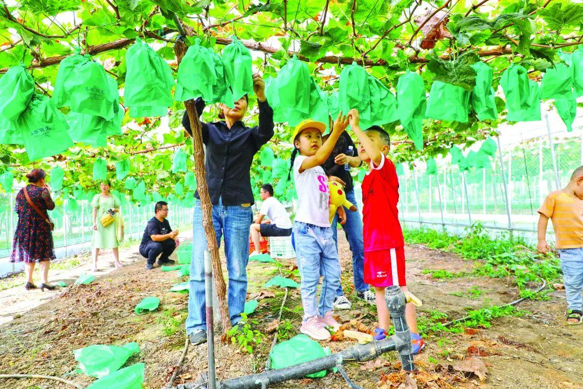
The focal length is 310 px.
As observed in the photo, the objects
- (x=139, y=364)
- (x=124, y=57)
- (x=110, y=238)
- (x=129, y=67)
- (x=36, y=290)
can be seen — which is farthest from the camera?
(x=110, y=238)

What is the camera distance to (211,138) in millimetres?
2141

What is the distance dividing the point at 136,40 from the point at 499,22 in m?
1.71

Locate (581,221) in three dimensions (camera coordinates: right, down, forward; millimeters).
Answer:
(2372, 218, 2561)

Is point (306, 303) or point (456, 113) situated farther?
point (306, 303)

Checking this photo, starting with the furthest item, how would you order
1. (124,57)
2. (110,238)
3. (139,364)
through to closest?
1. (110,238)
2. (124,57)
3. (139,364)

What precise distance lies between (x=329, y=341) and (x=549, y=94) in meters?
2.05

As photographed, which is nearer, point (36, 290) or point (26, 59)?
point (26, 59)

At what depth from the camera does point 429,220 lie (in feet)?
34.9

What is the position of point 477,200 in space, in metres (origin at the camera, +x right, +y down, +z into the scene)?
(4.81, 0.16, 8.11)

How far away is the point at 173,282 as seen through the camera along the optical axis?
167 inches

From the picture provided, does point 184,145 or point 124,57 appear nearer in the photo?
point 124,57

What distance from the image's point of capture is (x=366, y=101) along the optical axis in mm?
1745

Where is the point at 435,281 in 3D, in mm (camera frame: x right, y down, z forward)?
(1907, 1149, 4152)

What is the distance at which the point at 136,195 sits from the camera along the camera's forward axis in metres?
7.41

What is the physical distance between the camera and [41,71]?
199 cm

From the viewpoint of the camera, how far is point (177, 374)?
5.62ft

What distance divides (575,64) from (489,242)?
5.11 metres

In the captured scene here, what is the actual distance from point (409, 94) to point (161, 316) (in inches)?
106

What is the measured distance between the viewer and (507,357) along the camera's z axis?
187 centimetres

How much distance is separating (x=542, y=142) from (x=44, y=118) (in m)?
7.28

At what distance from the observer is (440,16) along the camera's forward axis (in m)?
1.67

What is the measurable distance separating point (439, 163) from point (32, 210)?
10.7m
